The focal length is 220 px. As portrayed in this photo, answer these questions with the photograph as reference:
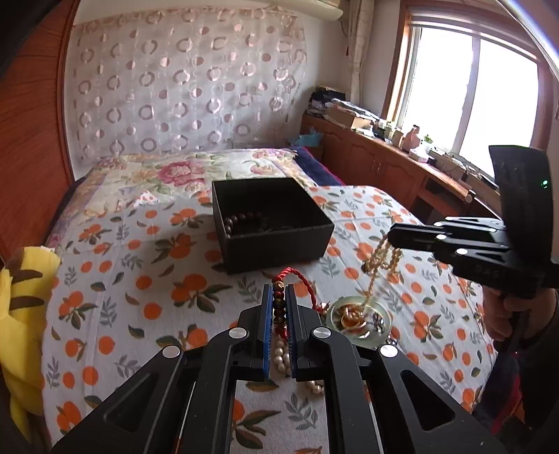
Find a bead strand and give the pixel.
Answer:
(379,260)

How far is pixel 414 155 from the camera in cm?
119.4

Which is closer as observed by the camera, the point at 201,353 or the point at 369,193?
the point at 201,353

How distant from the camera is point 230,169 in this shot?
1.107 meters

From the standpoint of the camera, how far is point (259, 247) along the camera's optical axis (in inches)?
8.89

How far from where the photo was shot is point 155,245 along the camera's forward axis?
0.254 metres

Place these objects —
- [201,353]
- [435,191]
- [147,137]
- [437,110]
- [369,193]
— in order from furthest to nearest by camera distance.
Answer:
1. [147,137]
2. [437,110]
3. [435,191]
4. [369,193]
5. [201,353]

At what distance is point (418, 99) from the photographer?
4.427 ft

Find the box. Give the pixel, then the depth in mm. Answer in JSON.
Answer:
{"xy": [269, 224], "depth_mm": 316}

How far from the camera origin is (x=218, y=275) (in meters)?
0.238

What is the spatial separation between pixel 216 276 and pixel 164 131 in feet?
6.507

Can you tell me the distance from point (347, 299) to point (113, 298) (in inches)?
10.70

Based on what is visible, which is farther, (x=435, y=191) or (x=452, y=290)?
(x=435, y=191)

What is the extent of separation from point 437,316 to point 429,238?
16.8 centimetres

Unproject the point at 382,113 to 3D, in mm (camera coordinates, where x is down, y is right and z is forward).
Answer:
(-1191, 983, 1634)

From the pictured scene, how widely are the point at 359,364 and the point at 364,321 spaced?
0.168 meters

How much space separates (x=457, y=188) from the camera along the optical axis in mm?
927

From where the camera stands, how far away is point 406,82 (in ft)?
4.468

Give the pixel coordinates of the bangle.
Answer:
[360, 323]

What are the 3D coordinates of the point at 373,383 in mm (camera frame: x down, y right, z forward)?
(52, 33, 58)
